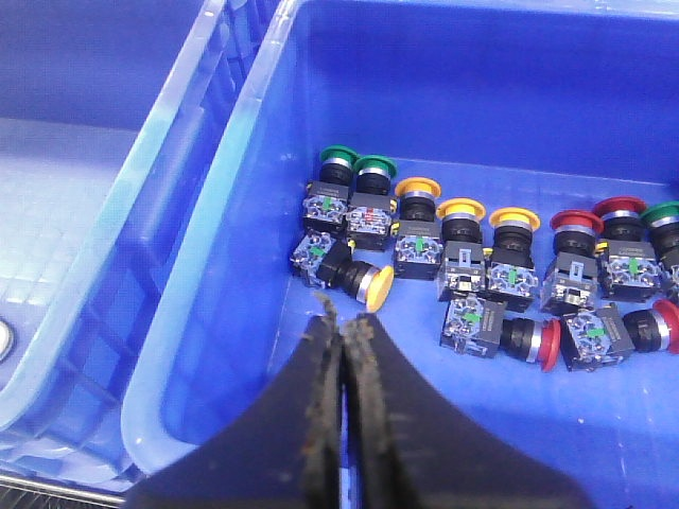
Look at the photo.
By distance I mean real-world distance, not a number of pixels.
Checking: how far is the spot at pixel (338,406) from the spot at pixel (289,351)? The distance separating the spot at pixel (338,406) and the spot at pixel (289,351) is roughly 29.0 centimetres.
Looking at this photo, what's the depth of the spot at pixel (260,415)? The camera sees the spot at pixel (260,415) at a depth of 7.4 centimetres.
Let me know the depth of the spot at pixel (338,406). The camera is separated from the spot at pixel (338,406) by 10.0 centimetres.
Depth to the spot at pixel (204,34), please. Measured from the camera, the spot at pixel (204,34) is 34.5 centimetres away.
Tell me the distance between the camera and the spot at pixel (551,136). From the viewpoint of this photo, the spot at pixel (551,136) is 43.0 centimetres away.
Based on this photo, what's the distance between the spot at pixel (392,89) and the spot at pixel (260,415)? The actual distance between the spot at pixel (392,89) and the spot at pixel (260,415) is close to 37.3 centimetres.
